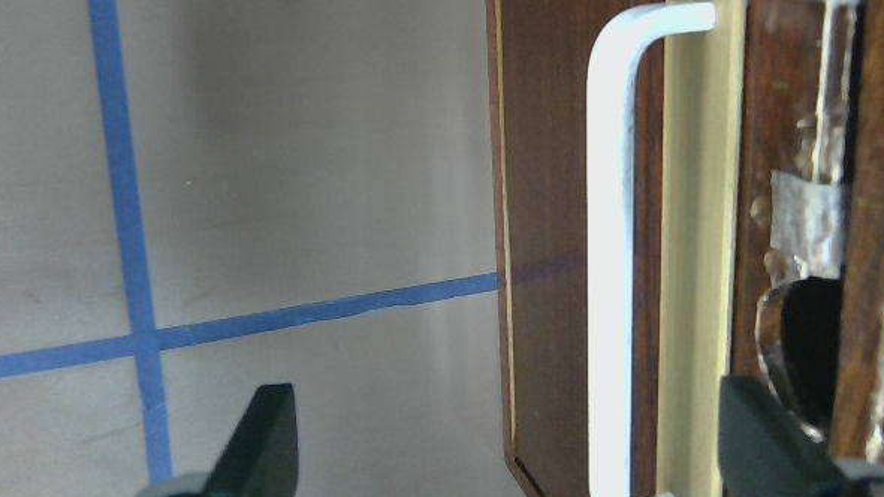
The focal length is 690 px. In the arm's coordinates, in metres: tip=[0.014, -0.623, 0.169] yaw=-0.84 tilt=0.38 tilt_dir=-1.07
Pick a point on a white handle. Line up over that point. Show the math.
White handle: at (639, 27)
Where the gripper would land: (338, 203)
Error right in the picture ≈ 0.047 m
Error up in the picture ≈ 0.081 m
Picture right, in the arm's axes = (cos(yaw), sin(yaw)) = (cos(-0.84), sin(-0.84)) = (0.667, -0.745)
Picture up, in the arm's axes = (-sin(yaw), cos(yaw)) = (0.745, 0.667)
Move = error right × picture right + error up × picture up = 0.047 × (0.667, -0.745) + 0.081 × (0.745, 0.667) = (0.092, 0.019) m
Goal = tip + move = (0.014, -0.623) + (0.092, 0.019) = (0.106, -0.604) m
Distance to move = √(0.092² + 0.019²) = 0.094 m
Lined up already (within 0.02 m)? 0.094 ≥ 0.02, so no
